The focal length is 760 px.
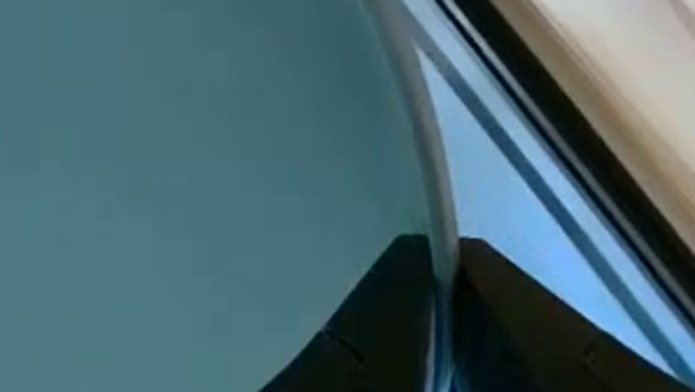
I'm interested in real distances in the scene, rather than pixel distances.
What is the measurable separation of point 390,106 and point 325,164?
0.02 m

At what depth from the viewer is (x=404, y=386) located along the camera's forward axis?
65 millimetres

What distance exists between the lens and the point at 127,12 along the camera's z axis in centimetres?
11.7

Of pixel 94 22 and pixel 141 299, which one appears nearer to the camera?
pixel 94 22

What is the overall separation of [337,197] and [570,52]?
296 millimetres

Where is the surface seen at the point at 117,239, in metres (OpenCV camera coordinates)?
(-0.041, 0.008, 0.140)

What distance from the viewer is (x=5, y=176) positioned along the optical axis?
0.476 feet

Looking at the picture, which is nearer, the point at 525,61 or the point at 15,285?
the point at 15,285

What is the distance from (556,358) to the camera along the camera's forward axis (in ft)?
0.23

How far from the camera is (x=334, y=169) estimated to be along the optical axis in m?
0.11

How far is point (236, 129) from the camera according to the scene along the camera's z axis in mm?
119

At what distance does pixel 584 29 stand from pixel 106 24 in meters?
0.29

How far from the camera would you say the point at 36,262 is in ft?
0.49

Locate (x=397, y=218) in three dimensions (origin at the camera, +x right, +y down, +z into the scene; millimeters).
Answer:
(7, 3, 108)

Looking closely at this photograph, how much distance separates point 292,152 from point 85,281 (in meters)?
0.06

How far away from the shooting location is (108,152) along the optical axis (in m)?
0.13

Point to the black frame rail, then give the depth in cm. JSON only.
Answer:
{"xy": [612, 183], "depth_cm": 39.2}

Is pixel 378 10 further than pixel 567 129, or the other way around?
pixel 567 129
